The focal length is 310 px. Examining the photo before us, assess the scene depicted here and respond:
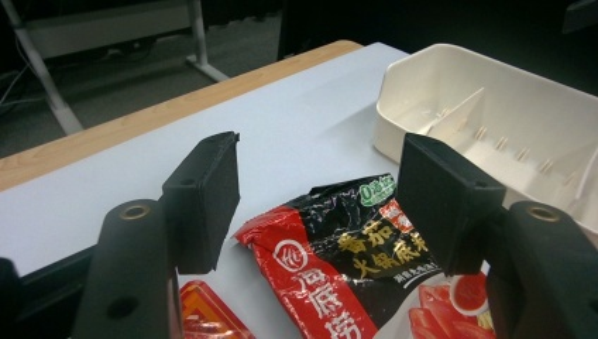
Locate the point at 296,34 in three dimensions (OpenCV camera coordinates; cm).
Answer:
(-1.0, -65.6, 148.3)

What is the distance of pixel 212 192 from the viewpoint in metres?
0.082

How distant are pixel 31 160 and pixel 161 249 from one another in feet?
1.193

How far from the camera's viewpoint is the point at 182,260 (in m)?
0.081

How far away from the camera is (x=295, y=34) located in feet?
4.852

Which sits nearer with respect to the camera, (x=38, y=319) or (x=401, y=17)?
(x=38, y=319)

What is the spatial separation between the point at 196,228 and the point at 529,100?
38.5cm

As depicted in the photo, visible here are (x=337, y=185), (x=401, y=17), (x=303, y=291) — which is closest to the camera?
(x=303, y=291)

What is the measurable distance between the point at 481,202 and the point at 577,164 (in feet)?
1.101

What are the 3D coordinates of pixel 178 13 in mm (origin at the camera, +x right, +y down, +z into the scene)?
(-628, -815, 1585)

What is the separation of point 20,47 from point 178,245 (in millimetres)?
1689

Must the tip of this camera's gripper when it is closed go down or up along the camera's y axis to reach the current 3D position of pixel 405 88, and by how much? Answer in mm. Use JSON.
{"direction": "up", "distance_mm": 91}

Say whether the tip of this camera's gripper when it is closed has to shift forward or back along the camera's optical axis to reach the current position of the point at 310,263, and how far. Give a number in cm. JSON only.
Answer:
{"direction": "forward", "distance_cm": 11.3}

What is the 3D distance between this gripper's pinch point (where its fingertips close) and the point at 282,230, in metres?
0.135

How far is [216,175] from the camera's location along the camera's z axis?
0.086 meters

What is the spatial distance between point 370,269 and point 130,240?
7.14 inches

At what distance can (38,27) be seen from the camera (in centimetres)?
123.9

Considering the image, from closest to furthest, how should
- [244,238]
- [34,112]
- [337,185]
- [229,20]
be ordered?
[244,238] → [337,185] → [34,112] → [229,20]

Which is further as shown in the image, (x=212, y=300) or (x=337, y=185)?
(x=337, y=185)

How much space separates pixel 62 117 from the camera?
4.467 ft

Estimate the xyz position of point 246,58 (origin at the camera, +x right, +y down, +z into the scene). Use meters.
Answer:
(-0.341, -0.718, 1.976)

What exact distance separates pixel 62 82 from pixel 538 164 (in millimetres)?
2042

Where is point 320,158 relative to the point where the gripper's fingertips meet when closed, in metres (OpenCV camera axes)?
(0.019, -0.007, 0.230)

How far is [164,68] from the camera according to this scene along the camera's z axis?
1.821m

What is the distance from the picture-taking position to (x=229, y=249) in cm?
24.7

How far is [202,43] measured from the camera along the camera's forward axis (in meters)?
1.705

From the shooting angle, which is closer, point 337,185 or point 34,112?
point 337,185
